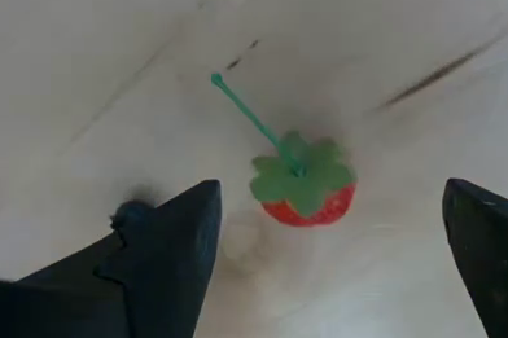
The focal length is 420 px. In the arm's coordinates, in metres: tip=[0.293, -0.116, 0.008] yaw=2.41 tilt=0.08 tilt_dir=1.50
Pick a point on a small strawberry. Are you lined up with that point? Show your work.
Small strawberry: at (305, 188)
Where the gripper would land: (321, 197)
Gap right in the image ≈ -0.004 m
Gap up in the image ≈ 0.004 m
Image right, in the arm's axes = (cos(yaw), sin(yaw)) = (cos(2.41), sin(2.41)) = (-0.744, 0.668)
Image up, in the arm's axes = (-sin(yaw), cos(yaw)) = (-0.668, -0.744)
Move = gap right * image right + gap up * image up = -0.004 * (-0.744, 0.668) + 0.004 * (-0.668, -0.744) = (0.000, -0.006) m
New position = tip + move = (0.293, -0.116) + (0.000, -0.006) = (0.293, -0.122) m
Length of the move = sqrt(0.000^2 + (-0.006)^2) = 0.006 m
Lined up (within 0.02 m)? 0.006 < 0.02, so yes
